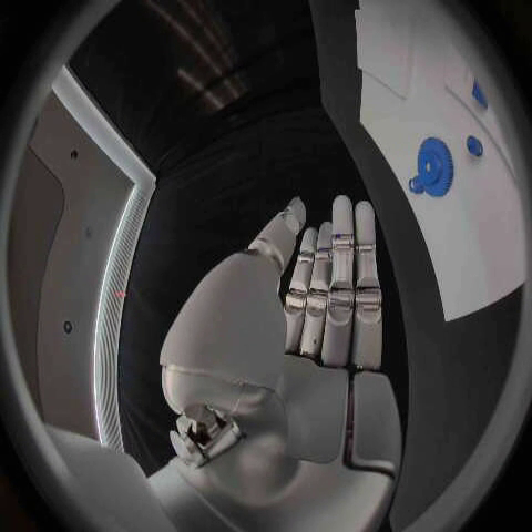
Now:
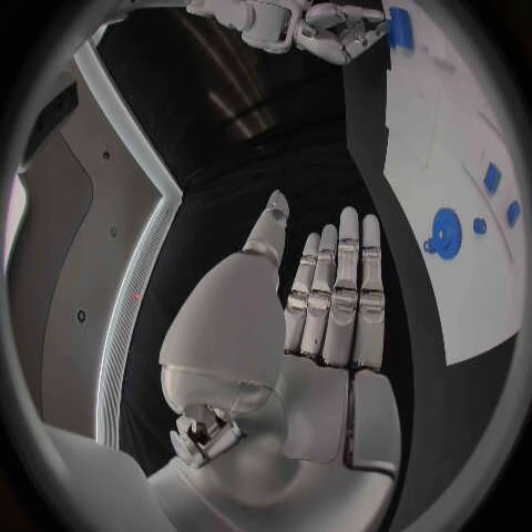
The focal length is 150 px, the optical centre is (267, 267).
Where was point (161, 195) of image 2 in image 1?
[133, 184]
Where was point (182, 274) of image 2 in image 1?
[161, 261]
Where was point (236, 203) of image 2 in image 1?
[210, 178]
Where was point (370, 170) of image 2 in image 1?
[345, 119]
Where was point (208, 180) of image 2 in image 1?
[181, 159]
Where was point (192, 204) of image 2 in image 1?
[166, 187]
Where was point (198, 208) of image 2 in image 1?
[173, 191]
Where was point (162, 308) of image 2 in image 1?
[145, 300]
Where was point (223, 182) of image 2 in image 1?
[196, 159]
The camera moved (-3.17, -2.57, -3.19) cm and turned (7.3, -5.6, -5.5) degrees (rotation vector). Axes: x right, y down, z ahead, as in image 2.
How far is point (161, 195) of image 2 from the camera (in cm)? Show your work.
In image 1: (133, 184)
Lens distortion: too large to triangulate
Depth ≈ 145.0 cm
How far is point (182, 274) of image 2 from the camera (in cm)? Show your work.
In image 1: (161, 261)
Lens distortion: too large to triangulate
Depth ≈ 107.3 cm
